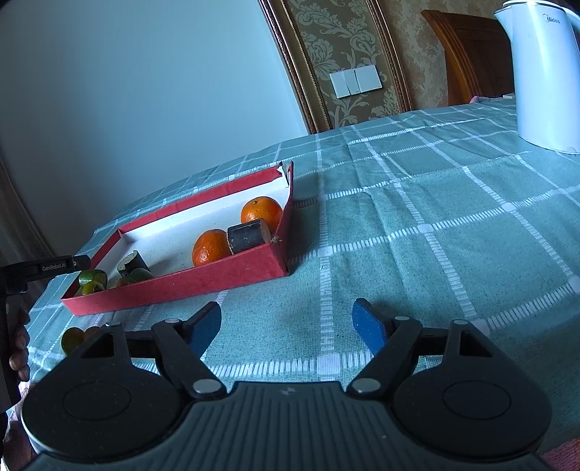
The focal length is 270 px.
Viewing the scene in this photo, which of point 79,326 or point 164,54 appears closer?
point 79,326

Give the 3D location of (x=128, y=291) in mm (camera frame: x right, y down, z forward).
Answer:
(-158, 49, 234)

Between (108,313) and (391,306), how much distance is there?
0.991 feet

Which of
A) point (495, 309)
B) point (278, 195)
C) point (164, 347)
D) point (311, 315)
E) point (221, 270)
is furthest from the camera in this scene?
point (278, 195)

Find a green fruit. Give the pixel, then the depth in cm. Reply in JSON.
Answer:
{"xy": [72, 339], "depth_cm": 19.6}

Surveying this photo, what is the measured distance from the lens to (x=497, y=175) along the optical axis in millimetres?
229

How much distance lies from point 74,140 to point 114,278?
0.83 meters

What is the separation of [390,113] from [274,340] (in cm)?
93.2

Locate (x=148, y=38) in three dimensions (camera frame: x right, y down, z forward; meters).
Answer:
(-0.480, -0.701, 0.643)

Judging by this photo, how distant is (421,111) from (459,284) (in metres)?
0.56

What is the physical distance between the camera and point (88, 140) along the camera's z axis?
0.76 m

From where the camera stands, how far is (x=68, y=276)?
0.43 m

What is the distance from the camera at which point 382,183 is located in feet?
0.98

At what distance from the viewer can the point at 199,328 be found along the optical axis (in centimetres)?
10.2

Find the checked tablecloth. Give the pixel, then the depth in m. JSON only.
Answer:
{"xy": [435, 224], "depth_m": 0.206}

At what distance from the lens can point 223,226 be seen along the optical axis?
13.28 inches

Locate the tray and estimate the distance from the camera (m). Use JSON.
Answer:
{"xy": [203, 280], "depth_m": 0.222}

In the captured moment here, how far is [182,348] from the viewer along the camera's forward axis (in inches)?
2.83

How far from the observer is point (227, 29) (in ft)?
2.24

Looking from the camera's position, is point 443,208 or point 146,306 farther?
point 146,306

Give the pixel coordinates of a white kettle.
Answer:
(543, 73)
